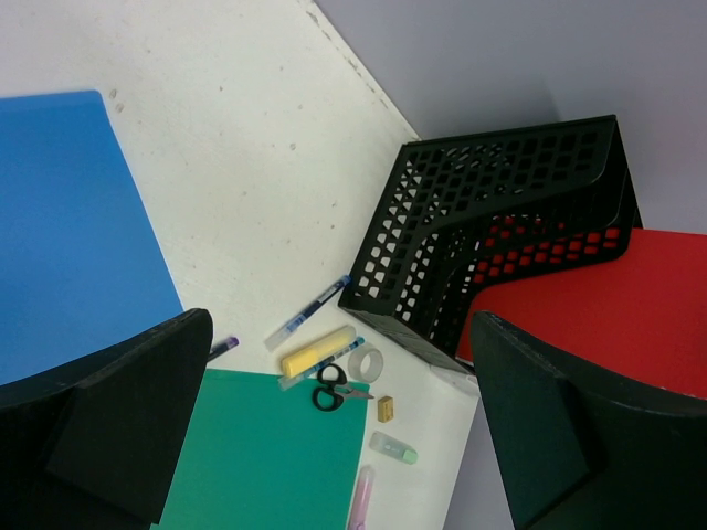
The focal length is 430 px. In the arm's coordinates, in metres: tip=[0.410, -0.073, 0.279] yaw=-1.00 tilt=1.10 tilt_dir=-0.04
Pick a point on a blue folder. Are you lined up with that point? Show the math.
Blue folder: at (86, 284)
Going straight down, the gripper lands at: (86, 277)
Error right in the image ~ 0.000 m
Error up in the image ~ -0.006 m
Image right, in the arm's axes = (cos(yaw), sin(yaw)) = (cos(-1.00), sin(-1.00)) = (0.540, -0.841)
Image up, in the arm's axes = (-sin(yaw), cos(yaw)) = (0.841, 0.540)
Move = error right * image right + error up * image up = 0.000 * (0.540, -0.841) + (-0.006) * (0.841, 0.540) = (-0.005, -0.003) m
New position = tip + move = (0.410, -0.073) + (-0.005, -0.003) = (0.405, -0.076) m
Length of the move = sqrt((-0.005)**2 + (-0.003)**2) = 0.006 m
Lined up (within 0.02 m)? 0.006 < 0.02, so yes
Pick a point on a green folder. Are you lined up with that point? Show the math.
Green folder: at (268, 463)
Going straight down, the gripper lands at: (86, 277)
Error right in the image ~ 0.175 m
Error up in the image ~ -0.220 m
Image right, in the arm's axes = (cos(yaw), sin(yaw)) = (cos(-1.00), sin(-1.00)) = (0.540, -0.841)
Image up, in the arm's axes = (-sin(yaw), cos(yaw)) = (0.841, 0.540)
Move = error right * image right + error up * image up = 0.175 * (0.540, -0.841) + (-0.220) * (0.841, 0.540) = (-0.091, -0.266) m
New position = tip + move = (0.410, -0.073) + (-0.091, -0.266) = (0.319, -0.339) m
Length of the move = sqrt((-0.091)**2 + (-0.266)**2) = 0.281 m
Lined up (within 0.02 m)? 0.281 >= 0.02, so no
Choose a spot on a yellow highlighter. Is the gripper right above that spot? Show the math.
Yellow highlighter: at (305, 358)
Going straight down, the gripper lands at: (86, 277)
Error right in the image ~ 0.218 m
Error up in the image ~ -0.107 m
Image right, in the arm's axes = (cos(yaw), sin(yaw)) = (cos(-1.00), sin(-1.00)) = (0.540, -0.841)
Image up, in the arm's axes = (-sin(yaw), cos(yaw)) = (0.841, 0.540)
Move = error right * image right + error up * image up = 0.218 * (0.540, -0.841) + (-0.107) * (0.841, 0.540) = (0.028, -0.241) m
New position = tip + move = (0.410, -0.073) + (0.028, -0.241) = (0.438, -0.314) m
Length of the move = sqrt(0.028**2 + (-0.241)**2) = 0.243 m
Lined up (within 0.02 m)? 0.243 >= 0.02, so no
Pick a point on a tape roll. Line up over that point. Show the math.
Tape roll: at (357, 358)
Going straight down, the gripper lands at: (86, 277)
Error right in the image ~ 0.318 m
Error up in the image ~ -0.128 m
Image right, in the arm's axes = (cos(yaw), sin(yaw)) = (cos(-1.00), sin(-1.00)) = (0.540, -0.841)
Image up, in the arm's axes = (-sin(yaw), cos(yaw)) = (0.841, 0.540)
Move = error right * image right + error up * image up = 0.318 * (0.540, -0.841) + (-0.128) * (0.841, 0.540) = (0.064, -0.337) m
New position = tip + move = (0.410, -0.073) + (0.064, -0.337) = (0.474, -0.410) m
Length of the move = sqrt(0.064**2 + (-0.337)**2) = 0.343 m
Already lined up (within 0.02 m)? 0.343 >= 0.02, so no
